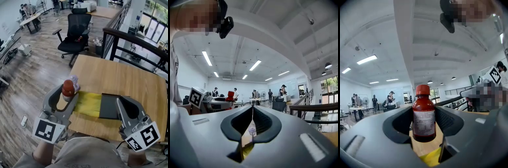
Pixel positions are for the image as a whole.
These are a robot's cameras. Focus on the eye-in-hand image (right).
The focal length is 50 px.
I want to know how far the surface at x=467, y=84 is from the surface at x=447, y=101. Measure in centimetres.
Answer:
648.7 centimetres
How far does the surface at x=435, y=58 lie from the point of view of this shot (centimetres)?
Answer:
367.4 centimetres
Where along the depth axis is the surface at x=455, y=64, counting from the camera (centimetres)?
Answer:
486.3 centimetres
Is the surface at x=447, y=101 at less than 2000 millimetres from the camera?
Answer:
yes
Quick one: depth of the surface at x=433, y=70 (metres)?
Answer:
5.560 metres
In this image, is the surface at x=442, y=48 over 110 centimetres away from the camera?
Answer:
yes
